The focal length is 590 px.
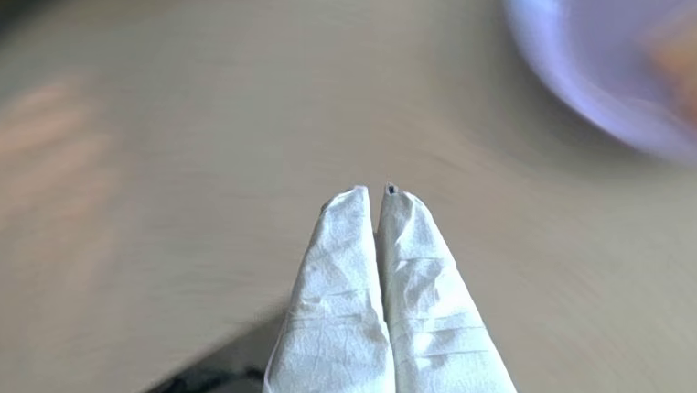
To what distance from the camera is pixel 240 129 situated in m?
0.396

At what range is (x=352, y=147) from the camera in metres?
0.387

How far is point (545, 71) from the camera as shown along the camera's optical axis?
1.203ft

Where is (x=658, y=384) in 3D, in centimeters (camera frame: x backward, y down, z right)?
(-36.4, 11.6, 19.0)

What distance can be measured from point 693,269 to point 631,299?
41mm

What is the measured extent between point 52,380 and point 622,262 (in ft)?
1.279

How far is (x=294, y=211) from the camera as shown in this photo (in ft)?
1.272

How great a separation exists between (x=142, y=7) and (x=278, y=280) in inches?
8.27

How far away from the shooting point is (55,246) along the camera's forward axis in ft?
1.322

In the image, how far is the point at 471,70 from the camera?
38.6 centimetres

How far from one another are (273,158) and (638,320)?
0.824 feet

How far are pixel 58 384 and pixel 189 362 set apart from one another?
0.098 m

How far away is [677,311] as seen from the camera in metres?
0.369

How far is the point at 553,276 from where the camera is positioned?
0.376 m

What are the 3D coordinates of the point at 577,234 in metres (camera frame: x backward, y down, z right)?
(-0.378, 0.024, 0.143)

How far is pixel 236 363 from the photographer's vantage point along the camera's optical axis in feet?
1.269

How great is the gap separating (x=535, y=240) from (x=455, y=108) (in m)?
0.098

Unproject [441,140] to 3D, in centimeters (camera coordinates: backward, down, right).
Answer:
(-38.3, -3.5, 5.8)
